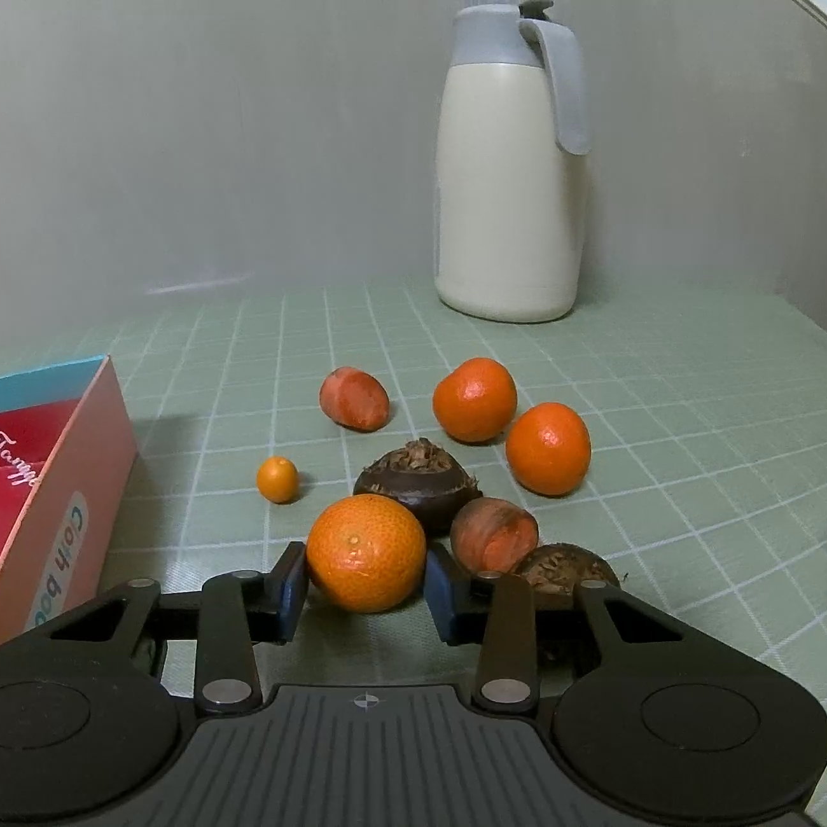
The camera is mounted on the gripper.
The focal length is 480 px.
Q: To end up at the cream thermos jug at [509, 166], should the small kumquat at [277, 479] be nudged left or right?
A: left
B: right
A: B
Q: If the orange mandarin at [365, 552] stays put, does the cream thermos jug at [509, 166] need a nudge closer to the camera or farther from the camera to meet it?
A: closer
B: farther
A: A
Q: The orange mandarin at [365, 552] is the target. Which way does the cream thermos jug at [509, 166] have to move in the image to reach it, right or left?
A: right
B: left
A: B
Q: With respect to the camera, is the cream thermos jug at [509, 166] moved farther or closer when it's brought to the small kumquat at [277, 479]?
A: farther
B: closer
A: B
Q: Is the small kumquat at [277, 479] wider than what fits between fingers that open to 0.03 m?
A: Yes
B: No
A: B
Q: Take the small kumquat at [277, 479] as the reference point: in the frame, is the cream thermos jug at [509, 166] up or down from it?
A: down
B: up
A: B
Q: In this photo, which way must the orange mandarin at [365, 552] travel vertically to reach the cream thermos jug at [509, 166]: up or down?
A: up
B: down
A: A
